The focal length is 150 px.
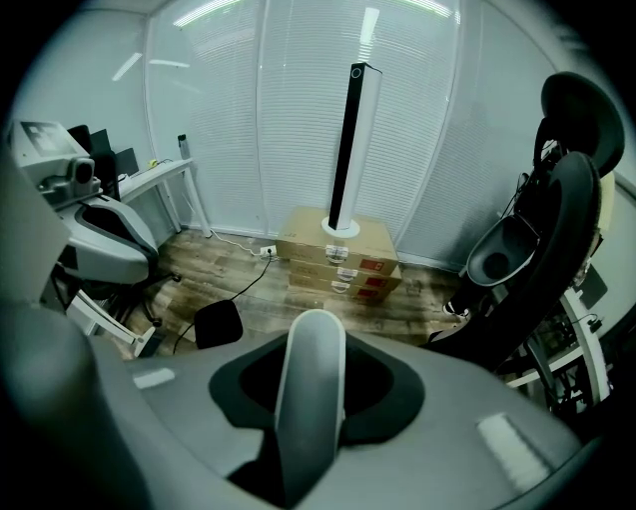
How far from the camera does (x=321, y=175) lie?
0.969 m

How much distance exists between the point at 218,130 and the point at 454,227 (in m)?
2.042

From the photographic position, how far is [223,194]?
1.136 metres

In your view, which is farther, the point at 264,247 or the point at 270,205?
the point at 264,247

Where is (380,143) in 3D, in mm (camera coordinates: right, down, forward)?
(390, -693, 773)

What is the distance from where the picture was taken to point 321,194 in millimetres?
1063

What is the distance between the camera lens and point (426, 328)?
89.1 centimetres

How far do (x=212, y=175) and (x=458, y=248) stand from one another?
235.3 centimetres

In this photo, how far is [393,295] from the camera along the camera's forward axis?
1086mm

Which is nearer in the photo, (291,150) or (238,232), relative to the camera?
(291,150)

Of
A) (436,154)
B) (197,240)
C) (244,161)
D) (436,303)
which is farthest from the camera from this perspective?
(197,240)

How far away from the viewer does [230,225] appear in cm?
135.6

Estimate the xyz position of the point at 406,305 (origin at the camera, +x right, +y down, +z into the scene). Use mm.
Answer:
(680, 387, 1027)

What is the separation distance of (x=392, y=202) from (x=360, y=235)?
409mm

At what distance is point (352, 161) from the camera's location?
0.632m

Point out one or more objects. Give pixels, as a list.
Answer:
- pale rounded dustpan handle (309, 399)

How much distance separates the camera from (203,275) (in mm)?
1027

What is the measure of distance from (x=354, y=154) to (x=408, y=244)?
989 millimetres
